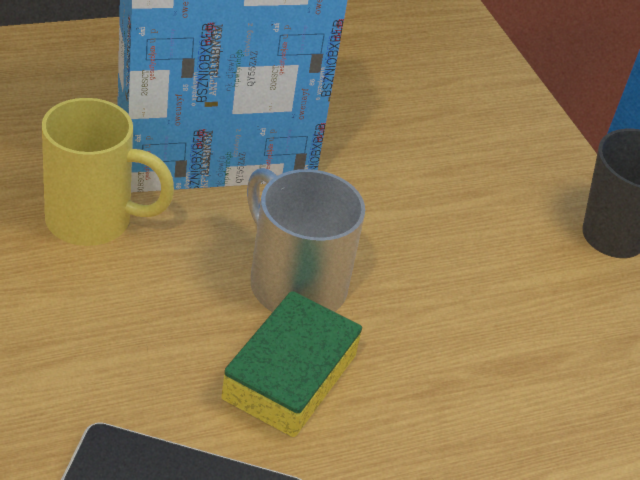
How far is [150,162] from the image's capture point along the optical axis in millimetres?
906

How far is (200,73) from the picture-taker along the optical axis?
0.926 meters

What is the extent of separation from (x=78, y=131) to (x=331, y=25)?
0.710ft

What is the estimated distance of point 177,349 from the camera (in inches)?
34.67

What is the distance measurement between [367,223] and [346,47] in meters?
0.256

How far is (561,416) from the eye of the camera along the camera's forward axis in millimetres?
884

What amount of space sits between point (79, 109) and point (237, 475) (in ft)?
1.047

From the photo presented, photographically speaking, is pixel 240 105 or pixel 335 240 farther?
pixel 240 105

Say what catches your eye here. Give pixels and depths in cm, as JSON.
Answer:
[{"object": "sponge", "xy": [291, 363], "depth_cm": 84.2}]

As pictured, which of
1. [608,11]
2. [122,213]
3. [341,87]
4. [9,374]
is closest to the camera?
[9,374]

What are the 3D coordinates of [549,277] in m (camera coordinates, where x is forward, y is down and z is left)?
(0.990, 0.031, -0.190)

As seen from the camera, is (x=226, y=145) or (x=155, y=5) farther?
(x=226, y=145)

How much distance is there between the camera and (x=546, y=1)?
2909 mm

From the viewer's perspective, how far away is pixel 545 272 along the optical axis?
0.994 metres

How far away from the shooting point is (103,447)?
800 mm

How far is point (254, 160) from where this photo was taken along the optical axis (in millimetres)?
1003

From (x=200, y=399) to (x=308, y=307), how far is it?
0.105m

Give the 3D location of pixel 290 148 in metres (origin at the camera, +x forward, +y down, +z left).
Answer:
(1.004, -0.077, 0.025)
